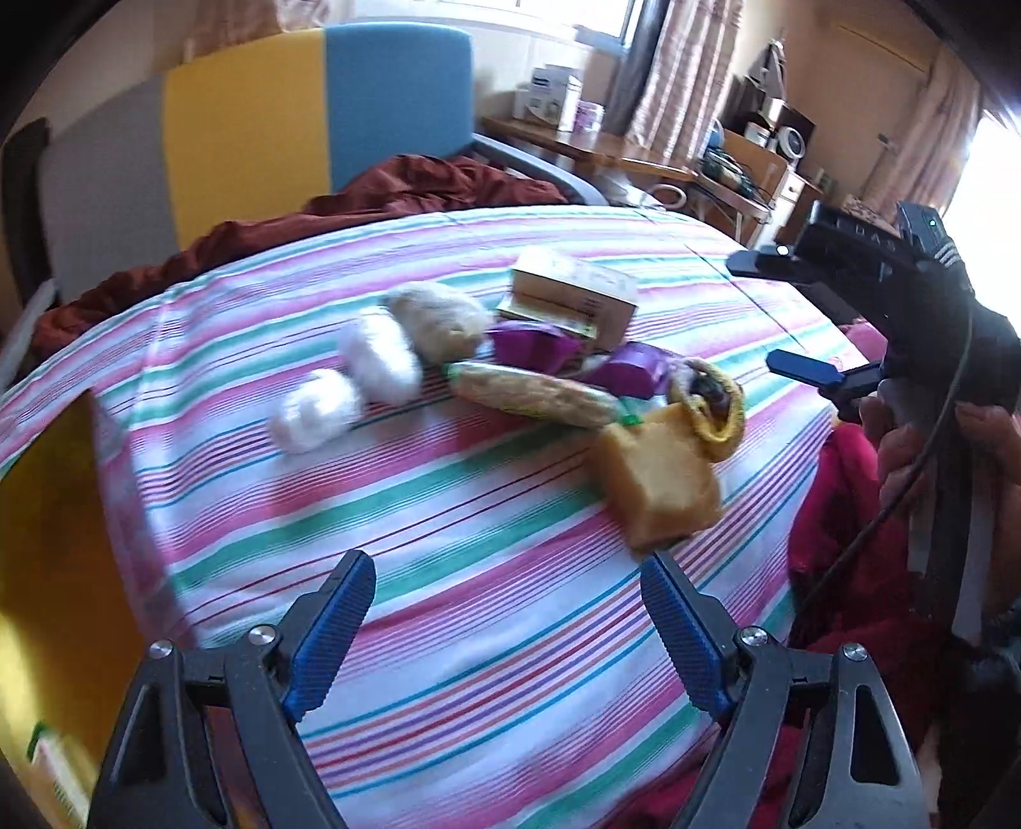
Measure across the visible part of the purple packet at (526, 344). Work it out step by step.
Real size ≈ 5.3 cm
Edges: (490, 337), (575, 354)
Size in the image = sqrt((575 - 490)^2 + (354 - 337)^2) = 87 px
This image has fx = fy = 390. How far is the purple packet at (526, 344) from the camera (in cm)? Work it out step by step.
Depth = focal length * real size / size in the image = 390 * 5.3 / 87 = 23.8 cm
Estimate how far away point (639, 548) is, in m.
0.20
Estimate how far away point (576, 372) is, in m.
0.28
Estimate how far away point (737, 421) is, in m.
0.19
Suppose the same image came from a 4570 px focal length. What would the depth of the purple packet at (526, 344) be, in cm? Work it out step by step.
Depth = focal length * real size / size in the image = 4570 * 5.3 / 87 = 278.4 cm
